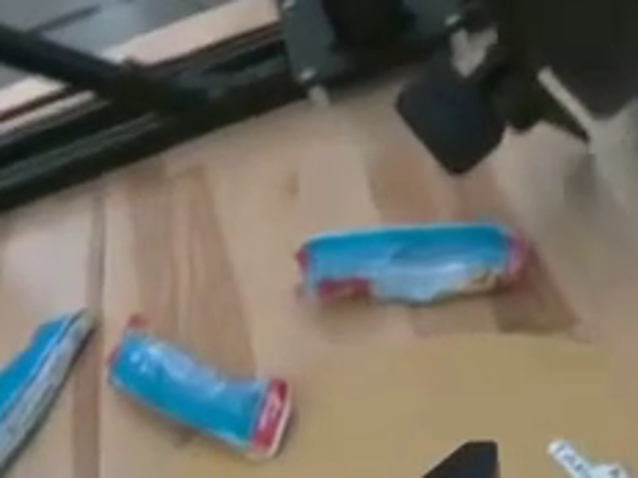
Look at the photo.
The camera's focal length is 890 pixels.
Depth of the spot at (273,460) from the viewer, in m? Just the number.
0.450
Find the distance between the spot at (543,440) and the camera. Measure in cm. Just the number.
39.6
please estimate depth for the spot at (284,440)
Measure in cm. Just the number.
45.7
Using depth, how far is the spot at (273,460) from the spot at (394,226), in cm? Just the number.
16.2
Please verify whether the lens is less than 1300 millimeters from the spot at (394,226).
yes
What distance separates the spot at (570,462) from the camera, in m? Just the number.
0.382
